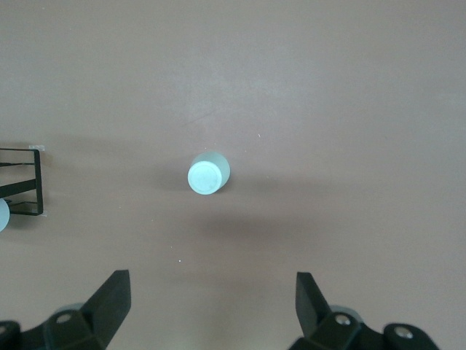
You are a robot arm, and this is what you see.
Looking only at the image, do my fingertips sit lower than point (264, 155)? yes
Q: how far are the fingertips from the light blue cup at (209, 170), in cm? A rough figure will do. 31
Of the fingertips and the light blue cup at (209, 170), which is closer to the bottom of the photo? the fingertips
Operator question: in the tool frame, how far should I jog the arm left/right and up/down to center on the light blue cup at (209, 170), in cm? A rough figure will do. 3 to the left and 3 up
